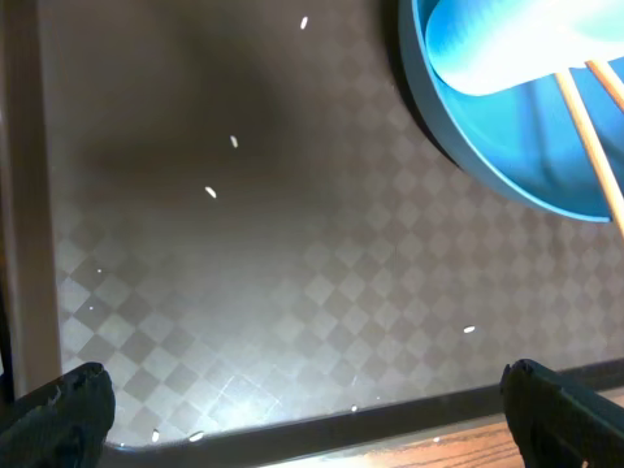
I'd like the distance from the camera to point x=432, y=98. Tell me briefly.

7.5 inches.

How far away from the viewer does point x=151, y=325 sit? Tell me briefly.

About 7.6 inches.

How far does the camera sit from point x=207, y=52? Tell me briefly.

That's 8.0 inches.

